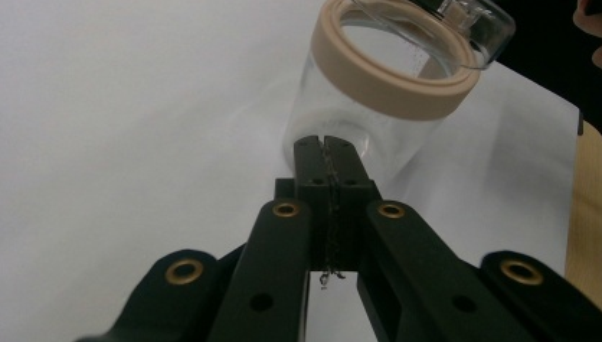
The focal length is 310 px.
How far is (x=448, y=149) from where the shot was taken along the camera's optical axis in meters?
0.25

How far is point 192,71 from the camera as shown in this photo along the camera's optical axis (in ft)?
0.76

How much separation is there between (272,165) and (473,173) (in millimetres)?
155

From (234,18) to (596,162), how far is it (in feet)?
1.23

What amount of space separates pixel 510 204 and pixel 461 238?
62mm

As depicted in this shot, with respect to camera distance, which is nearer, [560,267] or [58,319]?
[58,319]

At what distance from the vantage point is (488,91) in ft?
1.03

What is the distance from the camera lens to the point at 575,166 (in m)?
0.29

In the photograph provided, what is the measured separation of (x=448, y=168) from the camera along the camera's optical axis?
237 millimetres

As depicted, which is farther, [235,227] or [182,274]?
[235,227]

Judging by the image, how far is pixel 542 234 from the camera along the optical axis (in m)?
0.22

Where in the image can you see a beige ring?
[386,77]

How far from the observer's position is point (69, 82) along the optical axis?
0.661 feet

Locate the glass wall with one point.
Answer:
(319, 113)

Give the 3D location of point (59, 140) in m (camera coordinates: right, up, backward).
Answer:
(-0.138, 0.017, -0.177)

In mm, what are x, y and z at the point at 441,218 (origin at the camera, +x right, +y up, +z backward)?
(94, -32, -208)

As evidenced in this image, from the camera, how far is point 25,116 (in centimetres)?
18.1

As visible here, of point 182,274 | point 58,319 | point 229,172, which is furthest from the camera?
point 229,172

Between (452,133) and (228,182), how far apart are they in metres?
0.19
